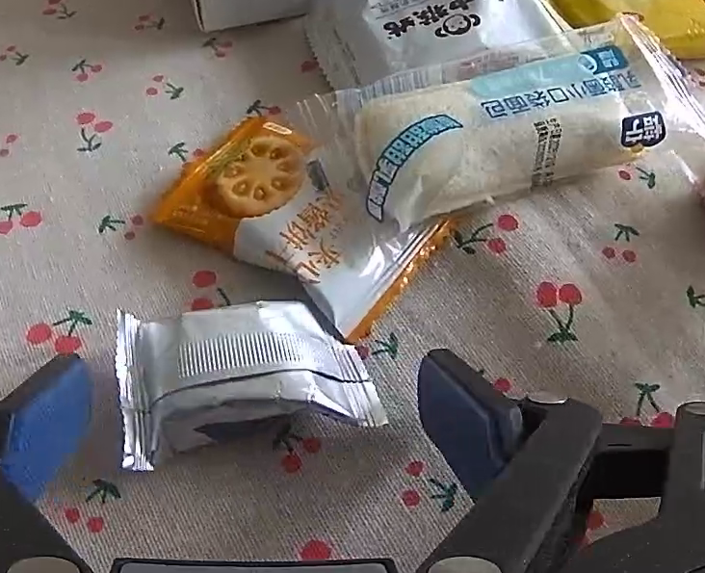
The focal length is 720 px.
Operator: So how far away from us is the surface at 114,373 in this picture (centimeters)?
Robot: Looks like 17.3 centimetres.
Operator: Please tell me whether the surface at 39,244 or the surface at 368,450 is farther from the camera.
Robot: The surface at 39,244 sits farther back.
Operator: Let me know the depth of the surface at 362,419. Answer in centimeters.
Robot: I'd say 15.8 centimetres.
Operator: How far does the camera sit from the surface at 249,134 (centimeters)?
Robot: The surface at 249,134 sits about 20.5 centimetres away.
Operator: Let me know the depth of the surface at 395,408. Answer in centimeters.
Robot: Somewhere near 17.2 centimetres.
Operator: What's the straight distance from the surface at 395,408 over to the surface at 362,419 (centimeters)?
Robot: Best guess: 1.6 centimetres.
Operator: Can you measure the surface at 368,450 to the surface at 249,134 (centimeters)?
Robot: approx 9.7 centimetres
